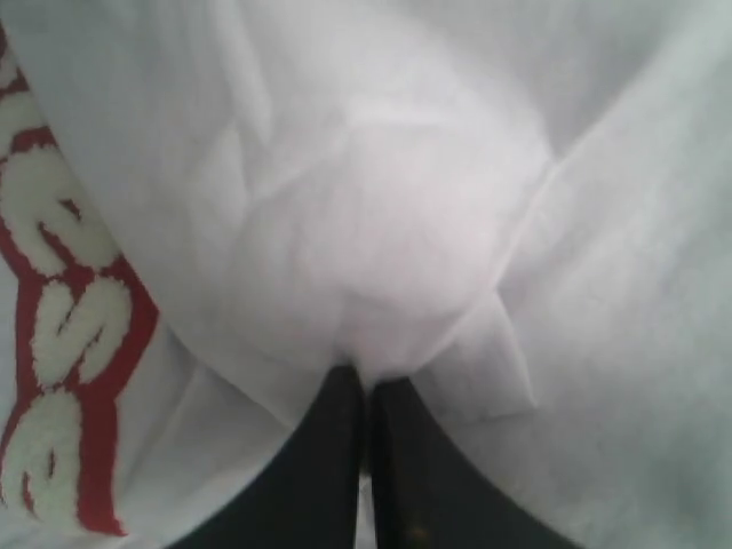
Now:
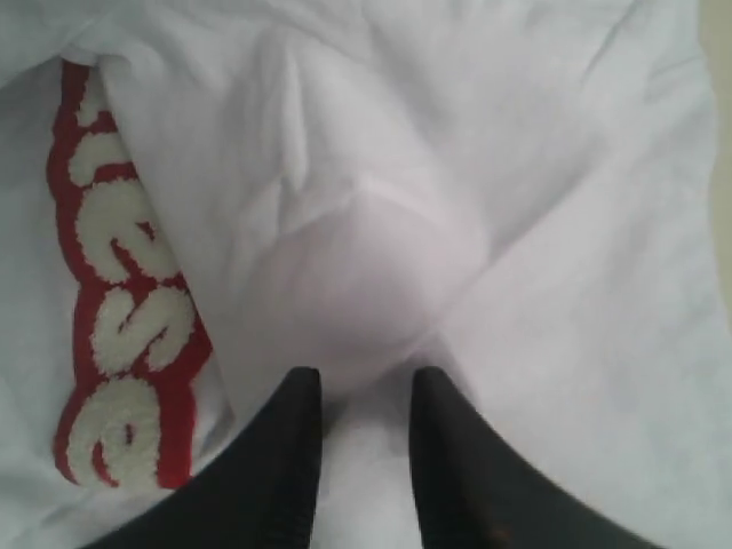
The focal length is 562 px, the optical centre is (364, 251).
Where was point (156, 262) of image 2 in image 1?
[88, 248]
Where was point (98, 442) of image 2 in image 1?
[25, 471]
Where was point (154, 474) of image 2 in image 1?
[75, 515]
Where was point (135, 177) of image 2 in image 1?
[52, 144]
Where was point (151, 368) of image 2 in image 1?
[81, 380]
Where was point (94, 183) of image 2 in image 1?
[10, 155]
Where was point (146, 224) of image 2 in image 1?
[70, 202]
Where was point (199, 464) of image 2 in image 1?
[122, 508]
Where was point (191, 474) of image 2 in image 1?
[113, 519]
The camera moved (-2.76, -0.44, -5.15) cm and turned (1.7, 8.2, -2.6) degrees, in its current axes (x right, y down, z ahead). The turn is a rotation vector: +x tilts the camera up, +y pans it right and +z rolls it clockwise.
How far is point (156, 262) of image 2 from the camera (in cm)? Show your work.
In image 1: (88, 248)
Lens distortion: small
With the camera's turn undone = (88, 248) rotated by (-1.7, -8.2, 2.6) degrees = (-20, 250)
Disparity in x = -20 − 156 = -176 px
Pixels from centre = -20 − 364 = -384 px
Depth = (focal length × move right − pixels from centre × move ahead) / disparity = (562 × (-2.76) − (-384) × (-5.15)) / (-176) = (-1551.12 − 1977.6) / (-176) = -3528.72 / (-176) = 20.0 cm
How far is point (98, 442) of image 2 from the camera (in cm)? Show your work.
In image 1: (25, 471)
Lens distortion: small
With the camera's turn undone = (25, 471) rotated by (-1.7, -8.2, 2.6) degrees = (-113, 496)
Disparity in x = -113 − 98 = -211 px
Pixels from centre = -113 − 364 = -477 px
Depth = (focal length × move right − pixels from centre × move ahead) / disparity = (562 × (-2.76) − (-477) × (-5.15)) / (-211) = (-1551.12 − 2456.55) / (-211) = -4007.67 / (-211) = 19.0 cm
